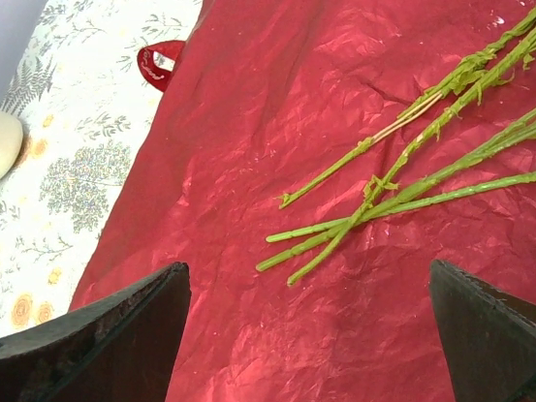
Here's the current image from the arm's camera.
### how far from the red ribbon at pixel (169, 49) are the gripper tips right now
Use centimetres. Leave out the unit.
37.3

